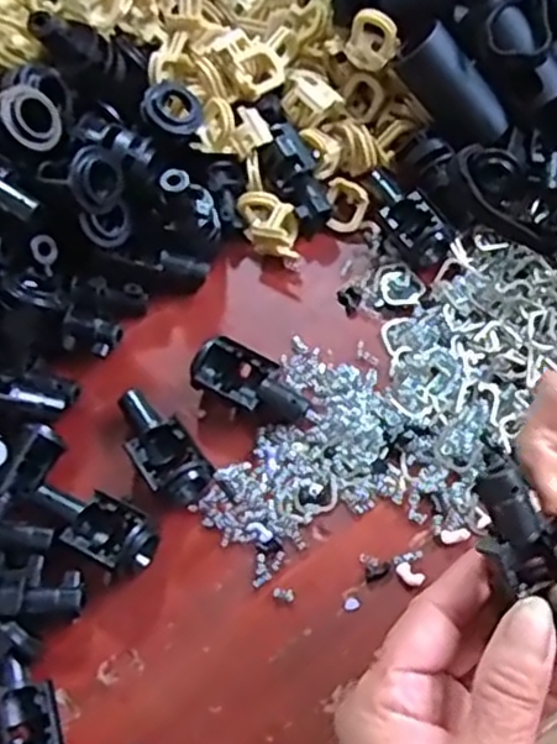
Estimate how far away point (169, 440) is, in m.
0.344
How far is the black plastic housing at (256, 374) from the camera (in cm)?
36.8
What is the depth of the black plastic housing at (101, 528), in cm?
34.0
